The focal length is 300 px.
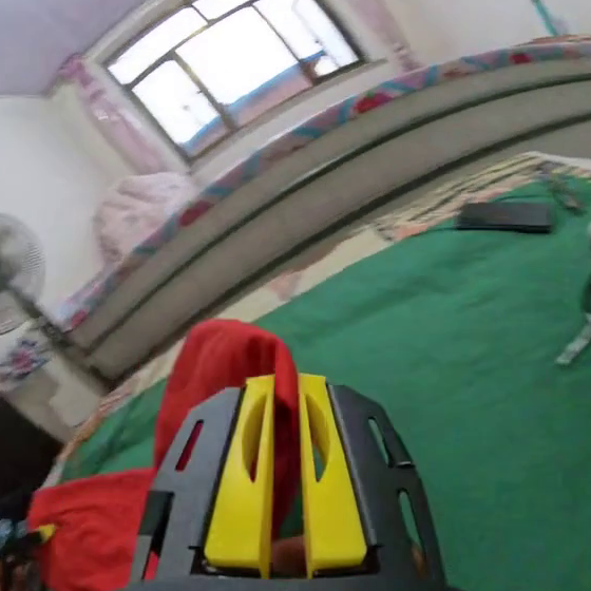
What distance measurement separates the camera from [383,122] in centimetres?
116.0

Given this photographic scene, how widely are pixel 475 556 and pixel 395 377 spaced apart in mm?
238

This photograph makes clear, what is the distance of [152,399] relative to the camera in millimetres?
735

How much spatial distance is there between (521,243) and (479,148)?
3.572 ft

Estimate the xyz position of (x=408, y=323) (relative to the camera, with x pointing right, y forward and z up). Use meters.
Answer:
(0.172, 0.433, -0.036)

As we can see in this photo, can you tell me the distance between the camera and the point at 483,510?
17.7 cm

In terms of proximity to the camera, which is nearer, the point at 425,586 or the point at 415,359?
the point at 425,586

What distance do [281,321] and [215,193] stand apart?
0.853 metres

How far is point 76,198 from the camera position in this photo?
2390 mm

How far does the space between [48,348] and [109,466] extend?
1203mm

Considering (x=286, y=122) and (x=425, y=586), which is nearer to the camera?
(x=425, y=586)

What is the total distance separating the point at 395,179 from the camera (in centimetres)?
127.9

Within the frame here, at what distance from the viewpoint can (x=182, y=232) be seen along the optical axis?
132.2 cm

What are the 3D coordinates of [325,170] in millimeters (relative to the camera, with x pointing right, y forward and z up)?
(124, 1251, 539)

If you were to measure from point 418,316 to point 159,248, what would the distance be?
4.108ft

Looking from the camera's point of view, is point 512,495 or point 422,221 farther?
point 422,221

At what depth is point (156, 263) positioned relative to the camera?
4.497ft

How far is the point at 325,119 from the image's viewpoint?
1.152 m

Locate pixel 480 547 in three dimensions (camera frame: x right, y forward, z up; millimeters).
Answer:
(158, 152, -191)

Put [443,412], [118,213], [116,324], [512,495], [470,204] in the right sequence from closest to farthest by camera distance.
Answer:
[512,495]
[443,412]
[470,204]
[116,324]
[118,213]

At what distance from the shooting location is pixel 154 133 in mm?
3034

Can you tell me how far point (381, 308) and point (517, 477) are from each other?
34.4 centimetres

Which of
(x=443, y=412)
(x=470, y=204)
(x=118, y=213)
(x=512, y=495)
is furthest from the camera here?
(x=118, y=213)
